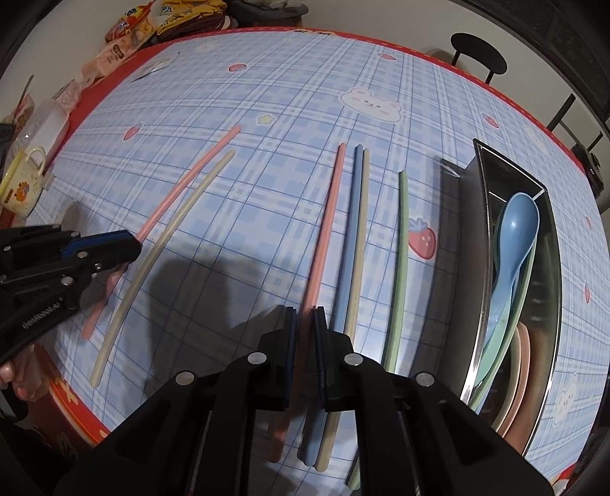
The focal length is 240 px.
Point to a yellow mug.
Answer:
[24,182]

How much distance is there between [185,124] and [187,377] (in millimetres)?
231

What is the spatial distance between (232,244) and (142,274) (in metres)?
0.073

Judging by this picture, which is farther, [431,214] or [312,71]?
[312,71]

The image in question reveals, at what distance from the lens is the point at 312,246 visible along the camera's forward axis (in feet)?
0.475

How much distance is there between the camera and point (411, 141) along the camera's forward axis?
6.98 inches

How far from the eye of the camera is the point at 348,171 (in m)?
0.164

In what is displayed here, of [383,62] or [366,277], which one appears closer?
[366,277]

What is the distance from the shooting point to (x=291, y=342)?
0.298 ft

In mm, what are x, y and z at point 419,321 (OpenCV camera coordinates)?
(71, 41, 127)

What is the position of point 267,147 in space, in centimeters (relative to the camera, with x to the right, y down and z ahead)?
(-2.9, -8.6, 17.4)

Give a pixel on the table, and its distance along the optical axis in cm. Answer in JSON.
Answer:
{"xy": [266, 76], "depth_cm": 21.8}

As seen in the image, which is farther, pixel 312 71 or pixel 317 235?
pixel 312 71

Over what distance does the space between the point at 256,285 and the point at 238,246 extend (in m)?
0.028

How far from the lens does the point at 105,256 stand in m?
0.108

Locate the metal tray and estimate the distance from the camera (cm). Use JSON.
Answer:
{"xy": [481, 244], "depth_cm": 10.7}

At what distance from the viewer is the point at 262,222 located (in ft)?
0.495

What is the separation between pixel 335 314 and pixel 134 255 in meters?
0.143

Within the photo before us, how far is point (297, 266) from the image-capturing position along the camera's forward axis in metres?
0.140

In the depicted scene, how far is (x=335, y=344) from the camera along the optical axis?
93mm
